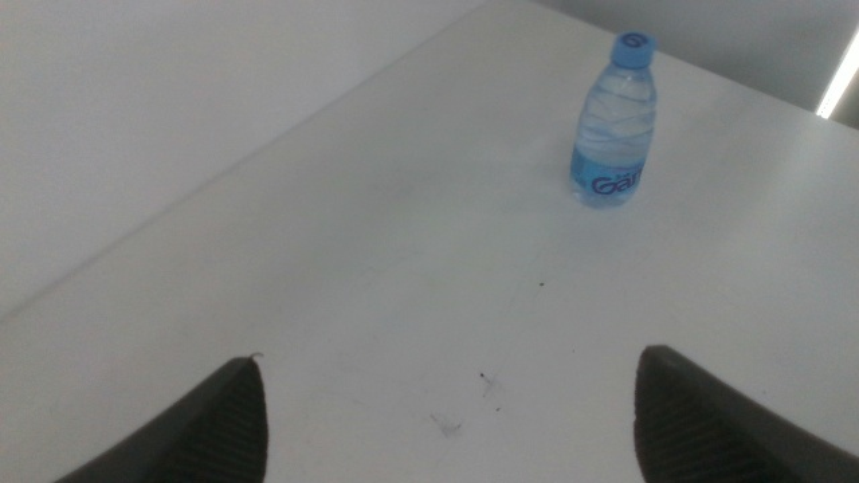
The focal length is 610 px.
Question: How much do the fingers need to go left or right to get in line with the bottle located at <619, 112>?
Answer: It comes to 0.148 m right.

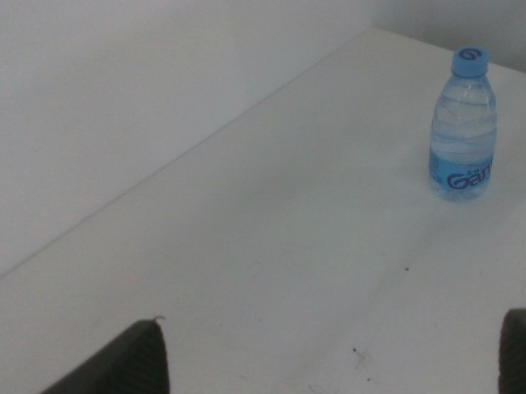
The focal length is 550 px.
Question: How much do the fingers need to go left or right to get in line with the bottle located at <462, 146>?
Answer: It comes to 0.136 m right.

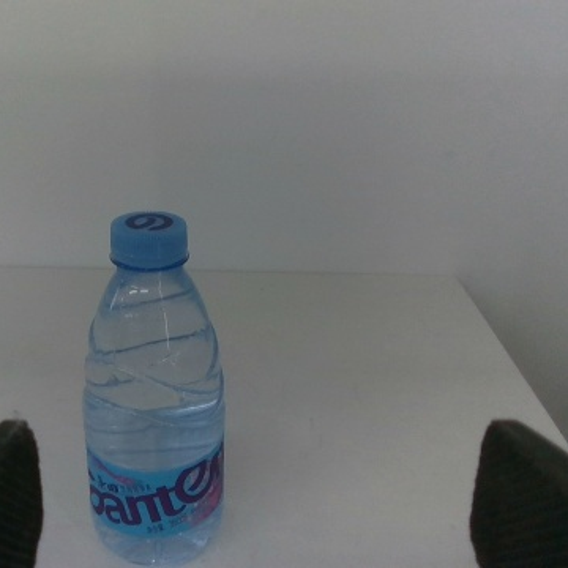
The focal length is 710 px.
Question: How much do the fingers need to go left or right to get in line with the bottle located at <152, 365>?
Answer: It comes to 0.037 m left.

